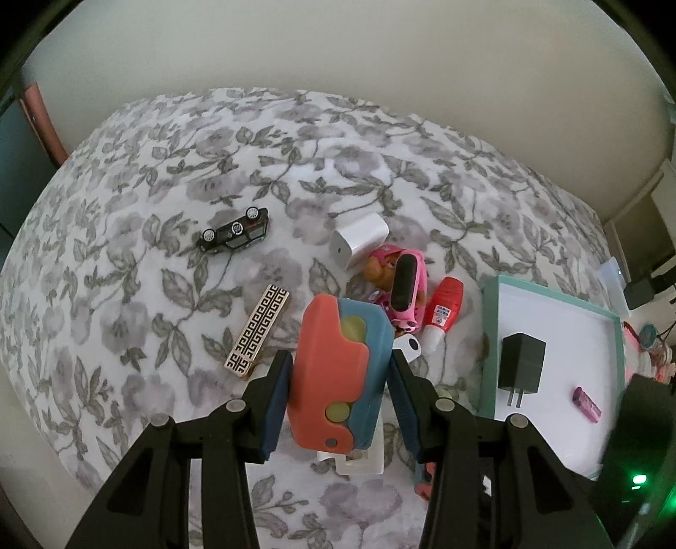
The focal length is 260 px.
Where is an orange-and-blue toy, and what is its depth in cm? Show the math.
Pixel: (343, 353)
Endpoints: (293, 366), (384, 385)
Size in pixels = sqrt((384 - 293)^2 + (385 - 366)^2) = 93 px
Physical size: about 4.0 cm
Depth = focal length * physical size / size in pixels = 260 * 4.0 / 93 = 11.2 cm
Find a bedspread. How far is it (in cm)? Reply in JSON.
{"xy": [121, 323], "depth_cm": 19.5}
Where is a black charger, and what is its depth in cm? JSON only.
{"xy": [522, 359], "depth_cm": 18.4}
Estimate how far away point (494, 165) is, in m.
0.333
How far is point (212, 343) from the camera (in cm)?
20.1
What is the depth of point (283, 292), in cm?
21.0
